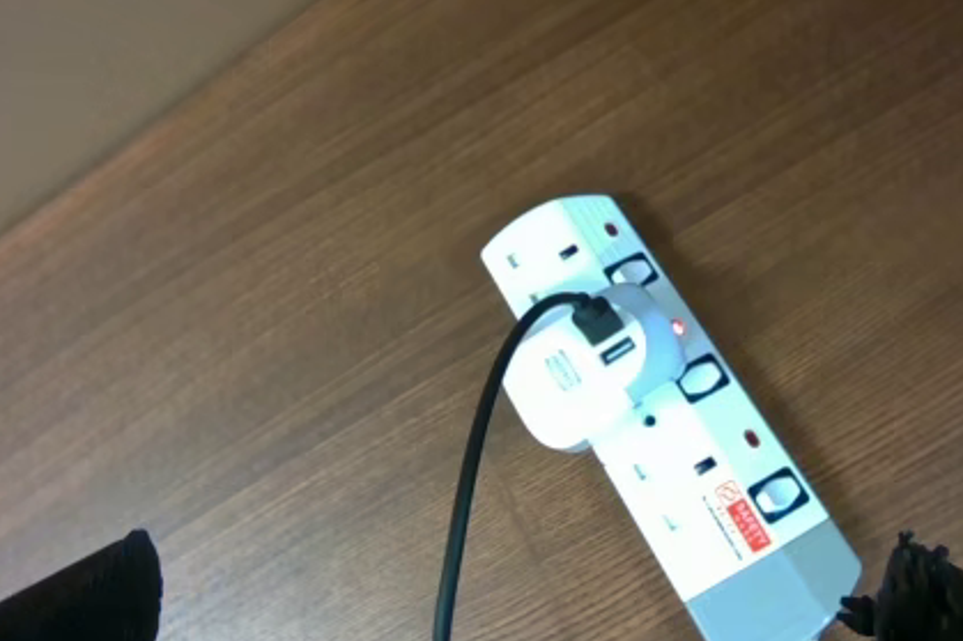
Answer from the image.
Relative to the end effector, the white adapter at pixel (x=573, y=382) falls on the right.
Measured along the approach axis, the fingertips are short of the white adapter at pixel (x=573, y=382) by 17.4 cm.
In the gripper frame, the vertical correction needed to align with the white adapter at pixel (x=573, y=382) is 7.3 cm down.
